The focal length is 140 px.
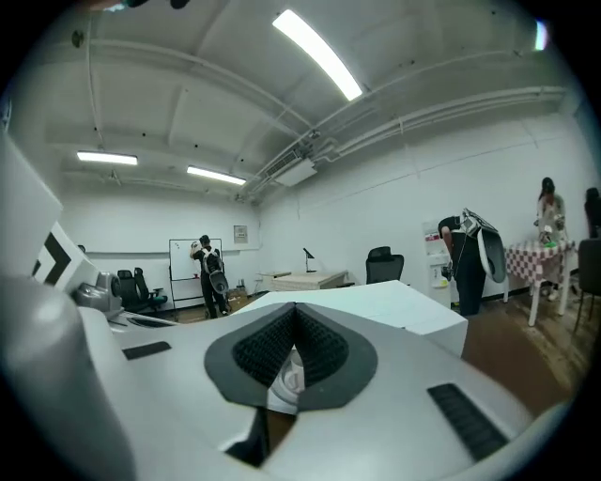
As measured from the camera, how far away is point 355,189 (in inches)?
97.55

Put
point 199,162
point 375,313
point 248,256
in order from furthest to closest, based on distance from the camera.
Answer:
point 248,256, point 199,162, point 375,313

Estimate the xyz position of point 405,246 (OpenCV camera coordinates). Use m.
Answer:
(1.630, 0.162, 1.876)

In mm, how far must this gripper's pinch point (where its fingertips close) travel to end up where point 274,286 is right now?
2487

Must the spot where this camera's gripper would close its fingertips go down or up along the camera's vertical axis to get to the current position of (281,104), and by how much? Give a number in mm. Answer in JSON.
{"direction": "up", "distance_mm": 2064}

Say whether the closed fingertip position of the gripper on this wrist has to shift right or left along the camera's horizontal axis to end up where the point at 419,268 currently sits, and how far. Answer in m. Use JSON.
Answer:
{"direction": "right", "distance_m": 1.795}

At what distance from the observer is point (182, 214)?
302.1 cm

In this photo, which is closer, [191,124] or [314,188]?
[191,124]

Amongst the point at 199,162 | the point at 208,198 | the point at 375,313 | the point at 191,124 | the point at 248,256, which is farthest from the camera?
the point at 248,256

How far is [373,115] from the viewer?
5.993 feet

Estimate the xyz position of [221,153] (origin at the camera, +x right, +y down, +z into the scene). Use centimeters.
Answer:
(-166.8, -177.2, 257.3)

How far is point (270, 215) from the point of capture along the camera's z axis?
4213 mm

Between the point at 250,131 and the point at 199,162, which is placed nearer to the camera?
the point at 250,131

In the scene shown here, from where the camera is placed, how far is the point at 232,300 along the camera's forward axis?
3.318 metres

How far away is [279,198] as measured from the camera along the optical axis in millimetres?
3982

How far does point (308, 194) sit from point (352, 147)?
1.464m

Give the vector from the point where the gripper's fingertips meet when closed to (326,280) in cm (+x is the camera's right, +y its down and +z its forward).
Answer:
(39.7, 57.9, 184.0)

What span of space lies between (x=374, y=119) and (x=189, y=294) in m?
5.323

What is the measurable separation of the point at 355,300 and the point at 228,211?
4.381 metres

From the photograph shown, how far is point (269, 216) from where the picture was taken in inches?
166.59

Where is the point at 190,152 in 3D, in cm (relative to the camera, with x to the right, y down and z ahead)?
(-225.8, -173.5, 226.4)

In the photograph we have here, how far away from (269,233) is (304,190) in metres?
1.679

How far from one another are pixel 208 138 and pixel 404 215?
12.157ft

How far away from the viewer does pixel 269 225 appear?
165.92 inches

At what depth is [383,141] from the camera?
6.776ft

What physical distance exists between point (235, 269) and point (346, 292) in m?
4.115

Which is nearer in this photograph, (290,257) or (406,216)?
(406,216)
